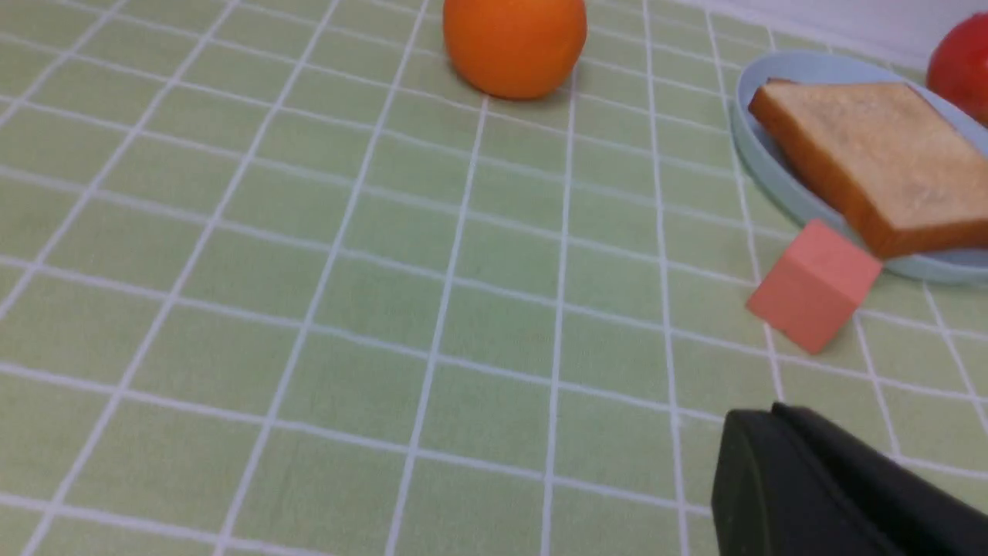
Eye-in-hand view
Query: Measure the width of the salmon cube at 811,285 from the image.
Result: about 3.5cm
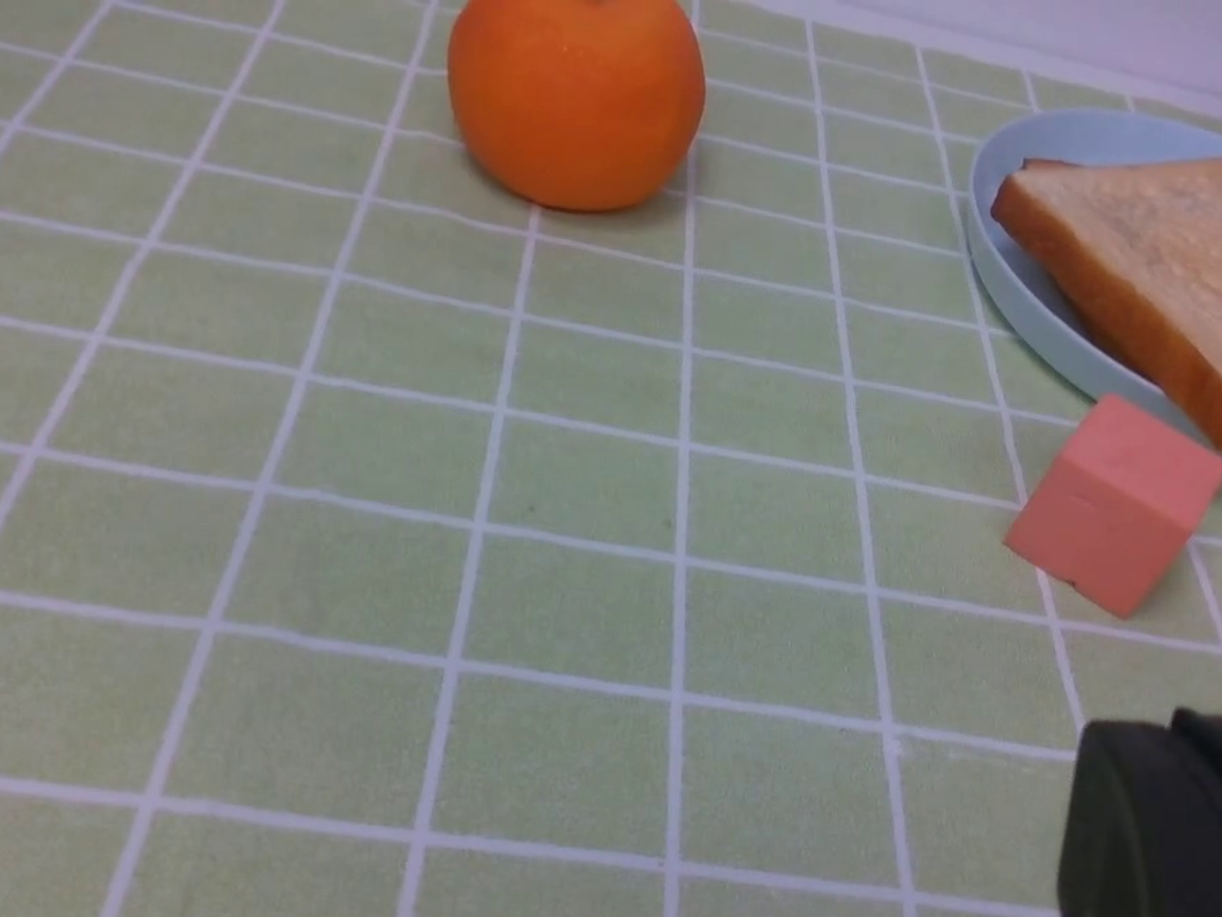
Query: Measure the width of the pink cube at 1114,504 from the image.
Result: about 3.6cm
